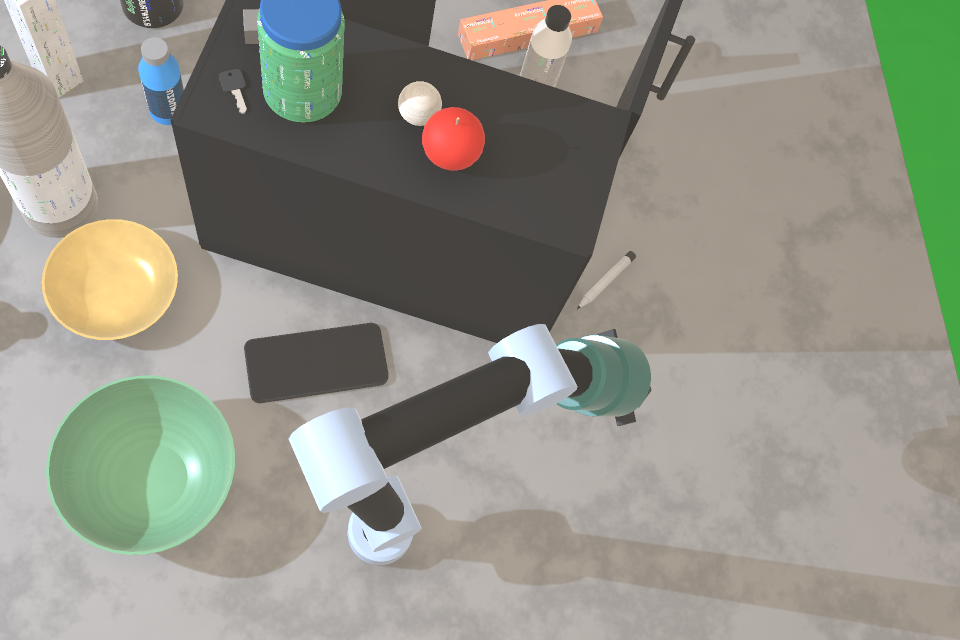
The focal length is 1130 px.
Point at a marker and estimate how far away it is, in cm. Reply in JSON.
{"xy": [607, 279], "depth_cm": 140.2}
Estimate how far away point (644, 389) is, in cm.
105.5
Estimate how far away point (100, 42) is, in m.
1.438
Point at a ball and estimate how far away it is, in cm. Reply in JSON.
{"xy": [419, 102], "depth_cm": 108.6}
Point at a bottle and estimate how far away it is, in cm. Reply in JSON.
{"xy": [548, 47], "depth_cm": 140.3}
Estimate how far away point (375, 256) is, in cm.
123.5
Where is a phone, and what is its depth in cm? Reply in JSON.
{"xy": [315, 362], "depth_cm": 131.8}
